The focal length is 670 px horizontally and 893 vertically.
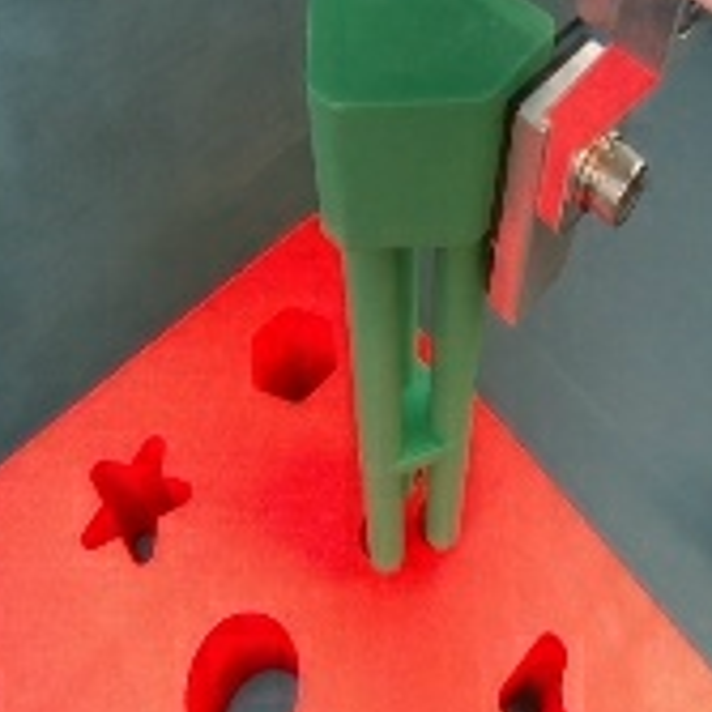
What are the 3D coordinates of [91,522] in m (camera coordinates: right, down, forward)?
(-0.093, 0.044, 0.242)

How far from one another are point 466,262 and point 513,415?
181 mm

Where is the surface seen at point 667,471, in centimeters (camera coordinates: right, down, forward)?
(13.9, 3.9, 28.9)

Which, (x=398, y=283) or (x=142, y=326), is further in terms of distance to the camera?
(x=142, y=326)

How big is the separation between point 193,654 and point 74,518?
60mm

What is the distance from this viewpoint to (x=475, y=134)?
108 millimetres

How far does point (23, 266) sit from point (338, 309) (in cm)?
13.7

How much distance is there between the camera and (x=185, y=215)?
321 millimetres

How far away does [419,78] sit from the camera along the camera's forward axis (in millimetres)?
107

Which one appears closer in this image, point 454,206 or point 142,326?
point 454,206

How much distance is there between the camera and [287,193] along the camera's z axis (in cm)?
34.3

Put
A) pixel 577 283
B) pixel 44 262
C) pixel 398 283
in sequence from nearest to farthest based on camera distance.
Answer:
pixel 398 283
pixel 44 262
pixel 577 283

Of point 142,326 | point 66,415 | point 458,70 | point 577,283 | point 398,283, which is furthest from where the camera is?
point 577,283

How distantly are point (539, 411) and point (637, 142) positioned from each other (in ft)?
0.519

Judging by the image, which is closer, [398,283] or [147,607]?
[398,283]

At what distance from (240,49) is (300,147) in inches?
1.80

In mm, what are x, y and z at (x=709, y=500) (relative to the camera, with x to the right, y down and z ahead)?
(155, 48, 282)

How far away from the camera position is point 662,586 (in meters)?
0.267

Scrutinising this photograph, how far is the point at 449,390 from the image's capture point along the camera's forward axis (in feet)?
0.538

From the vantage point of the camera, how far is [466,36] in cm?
11.0

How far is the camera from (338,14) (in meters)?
0.116

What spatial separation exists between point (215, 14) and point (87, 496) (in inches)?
7.08

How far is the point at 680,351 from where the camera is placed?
0.316 metres
